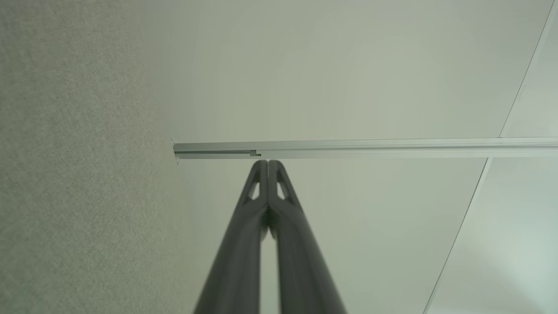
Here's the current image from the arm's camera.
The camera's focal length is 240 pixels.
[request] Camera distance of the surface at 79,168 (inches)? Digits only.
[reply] 7.9
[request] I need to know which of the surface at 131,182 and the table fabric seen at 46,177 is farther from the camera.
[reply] surface at 131,182
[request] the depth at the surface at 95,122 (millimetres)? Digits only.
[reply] 222
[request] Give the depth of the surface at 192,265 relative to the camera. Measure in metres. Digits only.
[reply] 0.468
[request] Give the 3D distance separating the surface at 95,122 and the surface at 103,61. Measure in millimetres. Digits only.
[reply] 66
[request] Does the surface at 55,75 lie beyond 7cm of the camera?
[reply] yes
